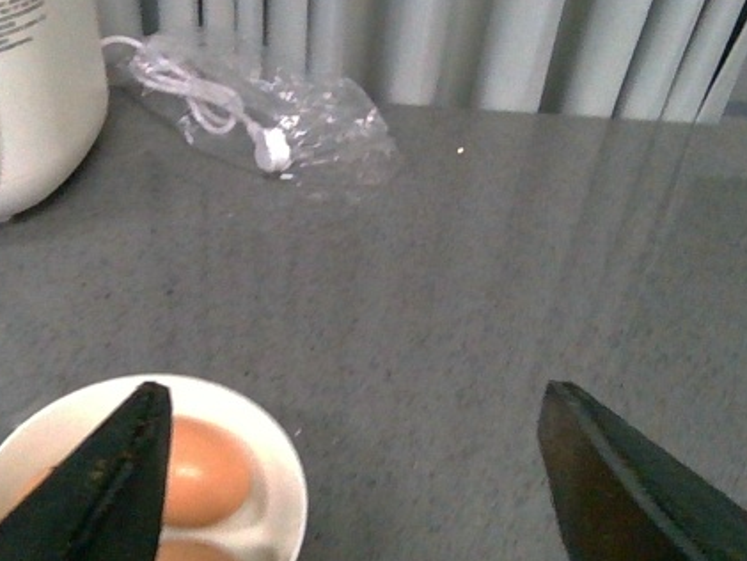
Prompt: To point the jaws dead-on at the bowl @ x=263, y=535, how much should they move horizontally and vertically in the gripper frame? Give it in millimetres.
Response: Go 17 millimeters to the left and 164 millimeters down.

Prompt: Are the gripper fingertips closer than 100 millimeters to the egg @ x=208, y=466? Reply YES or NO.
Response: NO

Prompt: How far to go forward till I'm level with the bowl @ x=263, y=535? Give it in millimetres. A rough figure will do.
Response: Still 103 millimeters.

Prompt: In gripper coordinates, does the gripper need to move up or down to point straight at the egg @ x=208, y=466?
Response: For pointing at the egg @ x=208, y=466, the required vertical shift in the tool frame is down.

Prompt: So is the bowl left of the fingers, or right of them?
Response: From what I can see, left.

